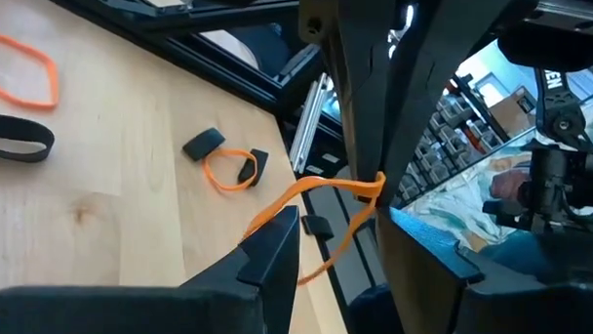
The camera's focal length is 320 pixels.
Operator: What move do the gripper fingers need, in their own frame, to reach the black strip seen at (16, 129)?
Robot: It's 7.6 inches to the left, 0.4 inches up and 3.7 inches forward.
